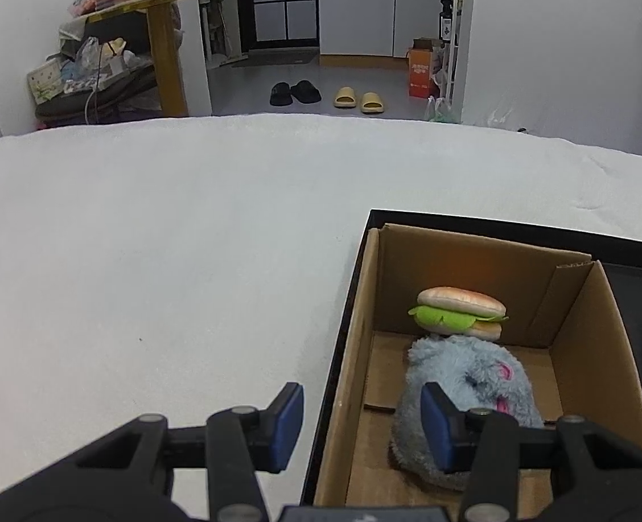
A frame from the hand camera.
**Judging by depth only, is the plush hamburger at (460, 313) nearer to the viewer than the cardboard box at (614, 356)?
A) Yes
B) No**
B)

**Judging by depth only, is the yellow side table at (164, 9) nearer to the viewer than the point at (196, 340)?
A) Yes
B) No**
B)

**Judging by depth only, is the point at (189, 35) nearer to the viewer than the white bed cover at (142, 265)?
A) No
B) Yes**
A)

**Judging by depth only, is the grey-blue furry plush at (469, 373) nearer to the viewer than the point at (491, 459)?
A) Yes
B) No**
B)

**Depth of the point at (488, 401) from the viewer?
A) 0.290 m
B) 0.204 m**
B)

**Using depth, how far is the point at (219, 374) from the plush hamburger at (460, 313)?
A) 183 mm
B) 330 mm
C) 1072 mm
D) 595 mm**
A)

